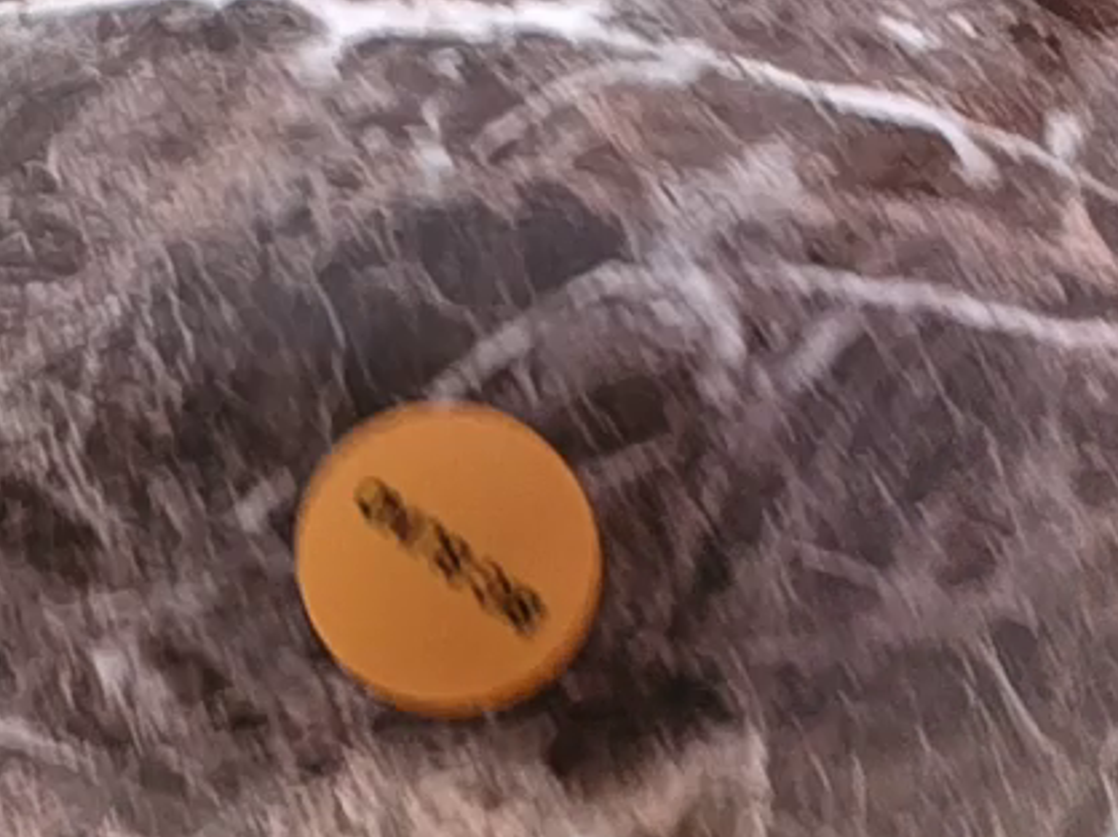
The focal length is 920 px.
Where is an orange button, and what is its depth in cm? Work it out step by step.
Location: (450, 544)
Opposite edges: (449, 405), (449, 715)
Size in the image = 715 - 405 = 310 px
Actual size ≈ 5.1 cm
Distance from the camera = focal length × actual size / size in the image = 920 × 5.1 / 310 = 15.1 cm
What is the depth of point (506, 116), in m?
0.161
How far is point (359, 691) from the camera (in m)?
0.148
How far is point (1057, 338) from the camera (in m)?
0.161
